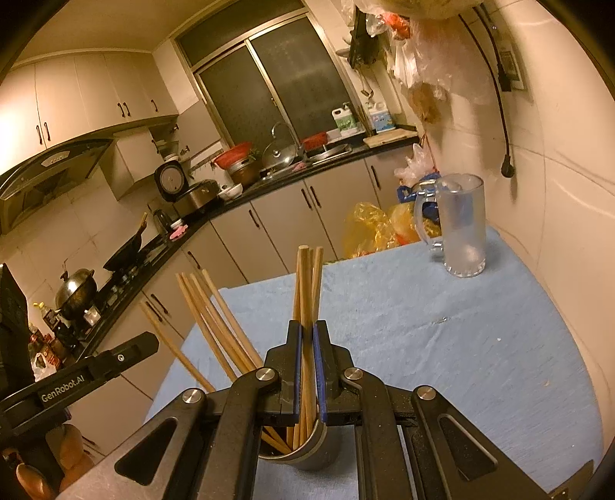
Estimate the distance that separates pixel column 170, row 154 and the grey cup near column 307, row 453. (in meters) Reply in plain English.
Looks like 2.24 m.
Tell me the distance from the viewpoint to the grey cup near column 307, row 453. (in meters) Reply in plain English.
Depth: 0.15 m.
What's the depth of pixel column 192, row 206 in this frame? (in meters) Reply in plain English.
Approximately 1.44 m.
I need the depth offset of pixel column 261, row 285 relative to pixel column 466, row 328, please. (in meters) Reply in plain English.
Looks like 0.30 m.
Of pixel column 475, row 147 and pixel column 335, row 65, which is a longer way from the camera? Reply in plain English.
Pixel column 335, row 65 sits farther back.
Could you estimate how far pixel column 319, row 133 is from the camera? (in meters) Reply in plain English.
1.61 m from the camera.
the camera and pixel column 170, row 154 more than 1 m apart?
Yes.
